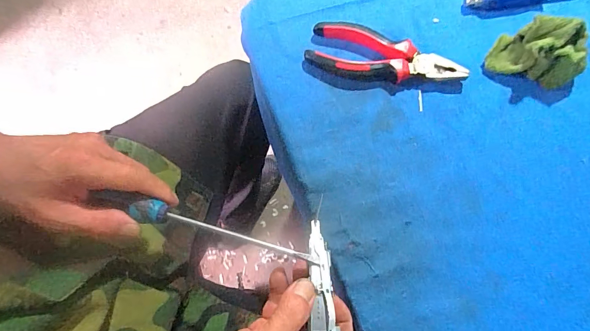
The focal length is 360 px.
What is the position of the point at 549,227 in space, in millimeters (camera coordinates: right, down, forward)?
(241, 59, 330)

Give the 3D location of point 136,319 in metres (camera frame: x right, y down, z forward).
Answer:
(-0.151, 0.148, 0.344)

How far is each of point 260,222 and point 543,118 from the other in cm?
71.8

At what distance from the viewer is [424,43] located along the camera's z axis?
38.5cm

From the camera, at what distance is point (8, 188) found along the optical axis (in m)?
0.280

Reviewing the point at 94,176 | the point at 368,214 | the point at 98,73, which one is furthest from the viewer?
the point at 98,73

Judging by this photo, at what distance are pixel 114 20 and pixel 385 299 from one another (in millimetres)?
1182

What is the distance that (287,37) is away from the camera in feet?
1.258

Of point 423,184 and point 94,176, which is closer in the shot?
point 94,176

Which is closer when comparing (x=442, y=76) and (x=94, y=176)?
(x=94, y=176)

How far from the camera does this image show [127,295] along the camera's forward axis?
342mm

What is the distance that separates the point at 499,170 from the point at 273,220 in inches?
26.82

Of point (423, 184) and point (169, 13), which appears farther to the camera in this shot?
point (169, 13)

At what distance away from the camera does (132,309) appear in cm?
34.4

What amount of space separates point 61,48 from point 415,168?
1.182 m

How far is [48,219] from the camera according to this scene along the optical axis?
28.8 centimetres

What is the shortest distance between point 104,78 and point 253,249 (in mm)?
688

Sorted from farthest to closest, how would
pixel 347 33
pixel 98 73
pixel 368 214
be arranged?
pixel 98 73 → pixel 347 33 → pixel 368 214

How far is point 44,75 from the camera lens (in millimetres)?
1103

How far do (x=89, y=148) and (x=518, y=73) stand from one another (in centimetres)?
41.2

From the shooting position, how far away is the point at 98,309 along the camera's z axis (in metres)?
0.303

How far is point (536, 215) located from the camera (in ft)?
1.093

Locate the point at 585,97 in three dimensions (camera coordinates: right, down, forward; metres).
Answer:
(0.303, -0.071, 0.367)
